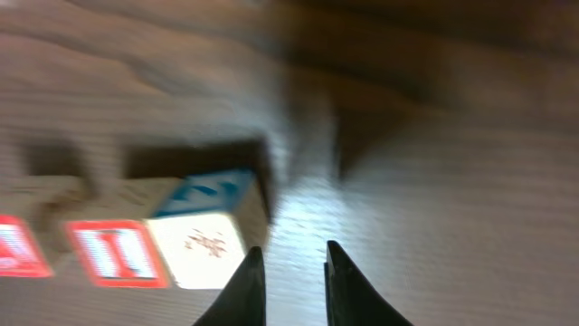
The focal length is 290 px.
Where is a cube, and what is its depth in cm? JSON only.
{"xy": [115, 249], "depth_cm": 10.0}
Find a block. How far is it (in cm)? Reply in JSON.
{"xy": [208, 225], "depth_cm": 9.1}
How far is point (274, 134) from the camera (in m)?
0.106
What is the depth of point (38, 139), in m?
0.122
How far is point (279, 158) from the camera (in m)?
0.110
